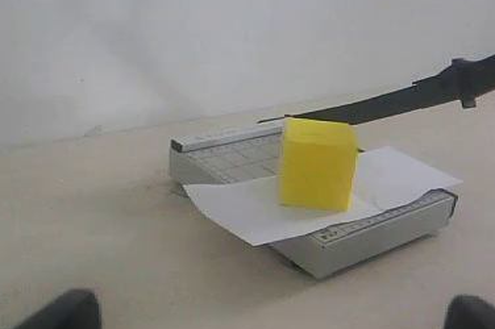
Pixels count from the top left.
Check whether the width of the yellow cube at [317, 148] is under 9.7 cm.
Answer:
Yes
